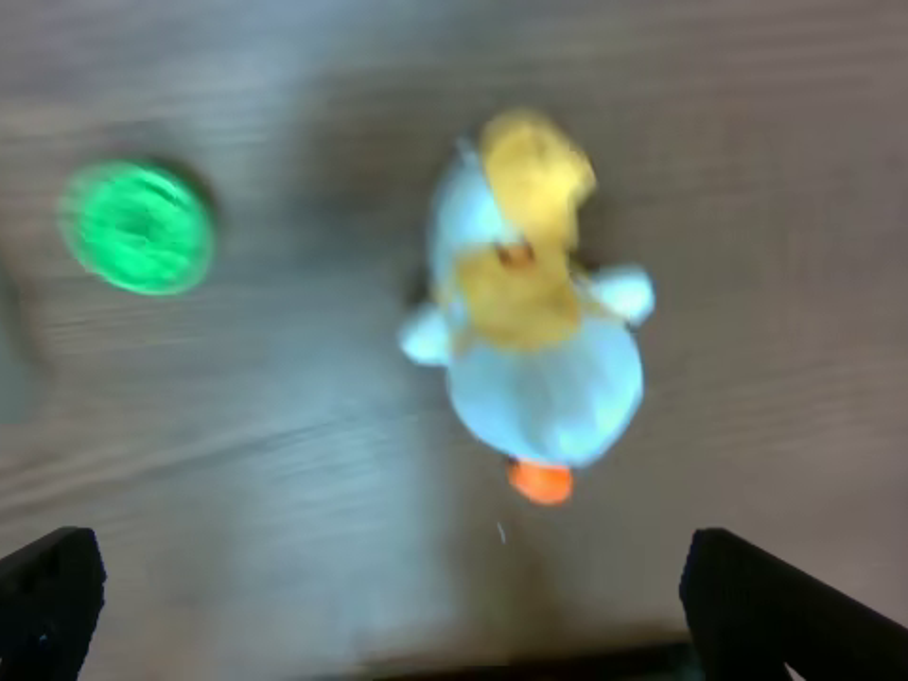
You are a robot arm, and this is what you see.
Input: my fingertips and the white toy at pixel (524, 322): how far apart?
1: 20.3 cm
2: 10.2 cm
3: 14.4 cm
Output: 3: 14.4 cm
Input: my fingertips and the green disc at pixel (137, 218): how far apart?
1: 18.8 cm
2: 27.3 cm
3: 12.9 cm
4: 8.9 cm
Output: 1: 18.8 cm
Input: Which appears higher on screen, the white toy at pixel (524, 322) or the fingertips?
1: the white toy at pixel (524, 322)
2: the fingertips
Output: 1: the white toy at pixel (524, 322)
